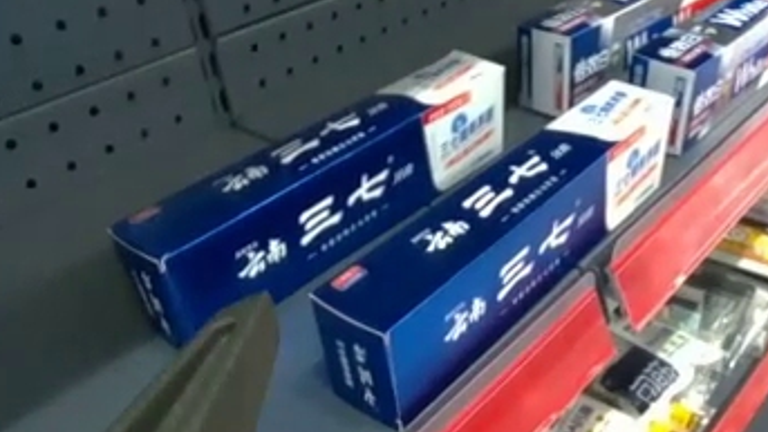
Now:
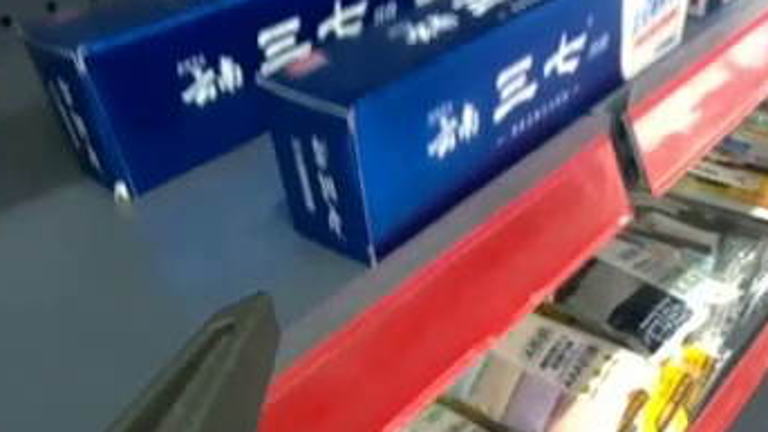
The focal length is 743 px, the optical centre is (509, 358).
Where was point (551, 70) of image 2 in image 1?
[545, 248]
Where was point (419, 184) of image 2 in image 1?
[437, 359]
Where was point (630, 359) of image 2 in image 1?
[620, 419]
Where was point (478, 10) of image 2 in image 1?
[485, 209]
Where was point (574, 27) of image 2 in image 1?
[564, 213]
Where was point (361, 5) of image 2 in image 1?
[384, 173]
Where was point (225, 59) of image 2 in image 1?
[273, 240]
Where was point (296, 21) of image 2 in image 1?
[330, 198]
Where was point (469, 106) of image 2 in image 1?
[477, 299]
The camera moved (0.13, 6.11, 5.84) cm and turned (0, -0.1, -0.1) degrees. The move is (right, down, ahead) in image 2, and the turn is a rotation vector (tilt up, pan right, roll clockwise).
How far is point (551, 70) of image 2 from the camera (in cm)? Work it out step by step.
In image 1: (545, 248)
Lens distortion: small
Corrected for the turn = (545, 248) rotated by (0, 0.1, 0.1) degrees = (546, 248)
Shift in y = 248 − 70 = 178 px
Pixels from centre = 248 − 358 = -110 px
Depth = (focal length × move down − pixels from centre × move ahead) / shift = (743 × 6.11 − (-110) × 5.84) / 178 = (4539.73 − (-642.4)) / 178 = 5182.13 / 178 = 29.1 cm
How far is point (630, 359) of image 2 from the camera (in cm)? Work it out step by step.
In image 1: (620, 419)
Lens distortion: small
Corrected for the turn = (620, 419) rotated by (0, 0.1, 0.1) degrees = (621, 419)
Shift in y = 419 − 359 = 60 px
Pixels from centre = 419 − 358 = 61 px
Depth = (focal length × move down − pixels from centre × move ahead) / shift = (743 × 6.11 − 61 × 5.84) / 60 = (4539.73 − 356.24) / 60 = 4183.49 / 60 = 69.7 cm
